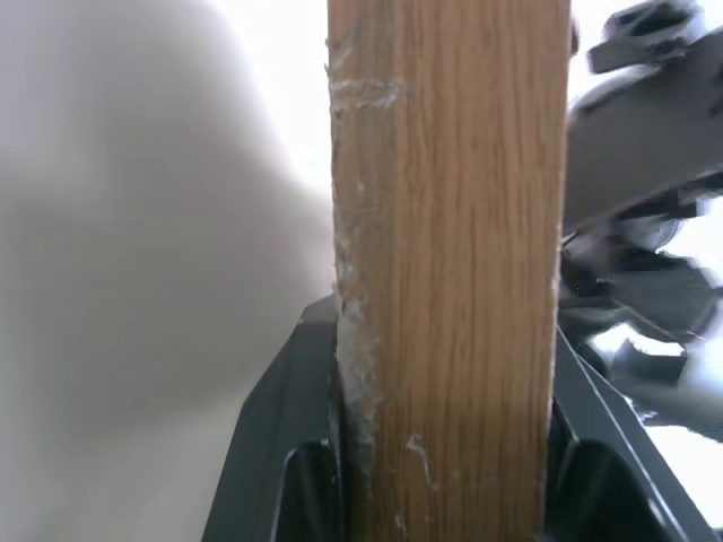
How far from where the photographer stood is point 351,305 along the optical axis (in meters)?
0.060

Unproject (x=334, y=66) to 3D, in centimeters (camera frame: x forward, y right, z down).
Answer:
(5.8, -0.4, -2.7)

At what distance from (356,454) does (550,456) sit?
1.07 inches

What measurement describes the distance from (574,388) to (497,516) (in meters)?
0.022

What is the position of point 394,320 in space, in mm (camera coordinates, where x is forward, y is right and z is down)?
(58, 4, 6)

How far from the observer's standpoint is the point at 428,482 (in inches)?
2.39

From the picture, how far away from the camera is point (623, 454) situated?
0.057 m

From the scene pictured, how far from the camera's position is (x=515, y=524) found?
0.062 meters

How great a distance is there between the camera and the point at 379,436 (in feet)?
0.197

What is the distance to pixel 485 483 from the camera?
2.39 inches

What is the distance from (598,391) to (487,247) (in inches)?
1.17

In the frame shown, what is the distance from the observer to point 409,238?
5.8 cm

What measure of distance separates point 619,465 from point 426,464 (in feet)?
0.081

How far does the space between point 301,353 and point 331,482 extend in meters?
0.020

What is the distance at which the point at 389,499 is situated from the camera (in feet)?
0.202

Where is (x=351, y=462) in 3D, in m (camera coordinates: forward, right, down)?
(0.064, -0.001, 0.027)

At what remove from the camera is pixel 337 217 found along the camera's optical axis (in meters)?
0.061
